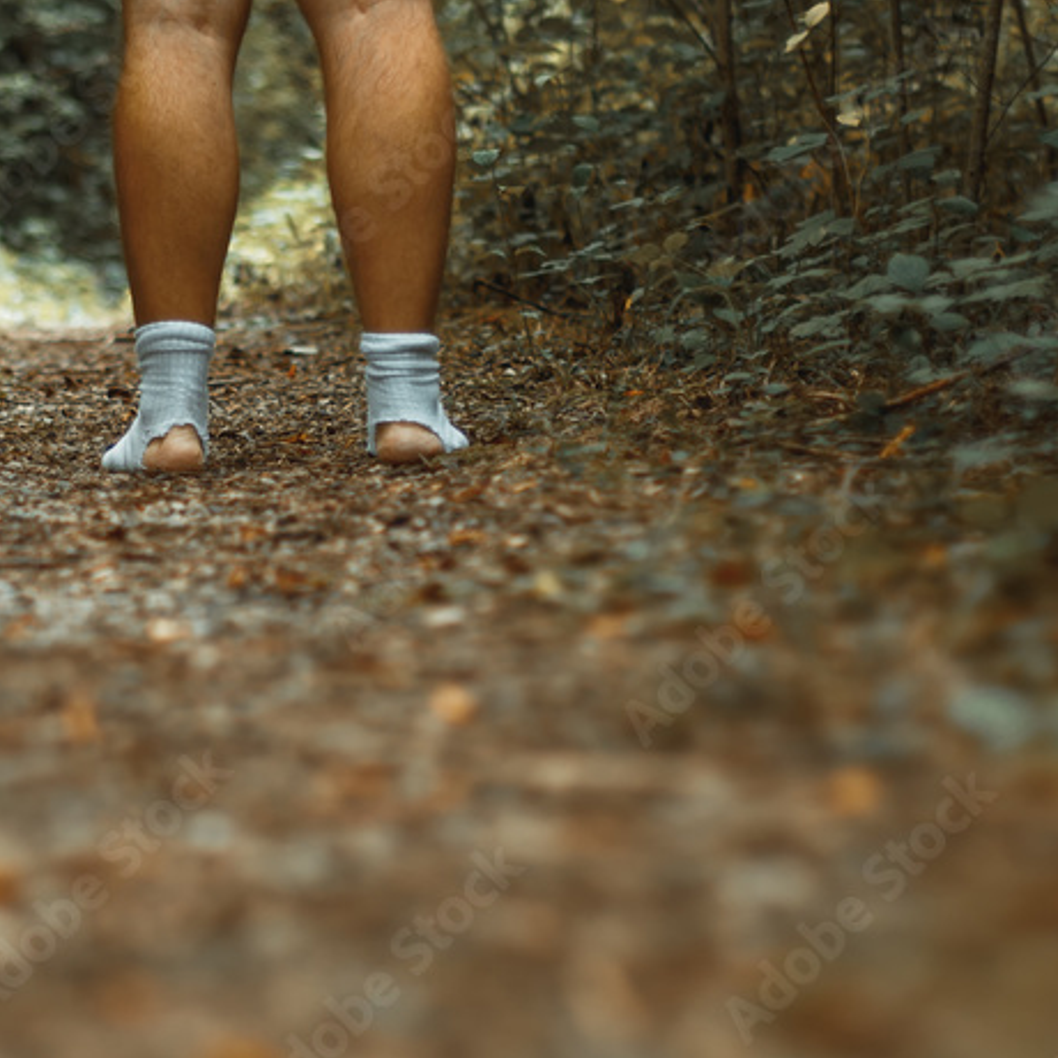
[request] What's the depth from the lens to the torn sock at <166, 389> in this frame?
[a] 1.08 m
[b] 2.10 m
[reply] [b]
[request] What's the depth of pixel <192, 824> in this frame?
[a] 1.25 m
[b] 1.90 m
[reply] [a]
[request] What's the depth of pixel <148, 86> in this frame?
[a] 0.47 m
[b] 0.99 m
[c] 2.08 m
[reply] [c]
